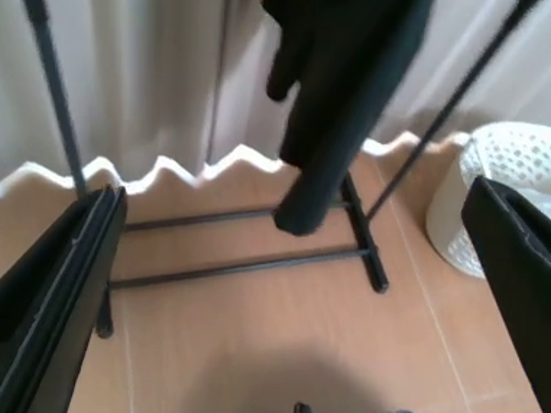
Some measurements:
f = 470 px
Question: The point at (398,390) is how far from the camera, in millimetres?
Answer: It's roughly 1205 millimetres from the lens.

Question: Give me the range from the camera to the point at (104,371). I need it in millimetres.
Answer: Maybe 1083 millimetres.

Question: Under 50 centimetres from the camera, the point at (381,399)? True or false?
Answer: false

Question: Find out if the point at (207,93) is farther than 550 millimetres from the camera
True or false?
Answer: true

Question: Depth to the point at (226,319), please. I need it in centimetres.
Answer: I'd say 120.9 centimetres.

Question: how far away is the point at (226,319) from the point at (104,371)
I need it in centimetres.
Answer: My estimate is 31.6 centimetres.

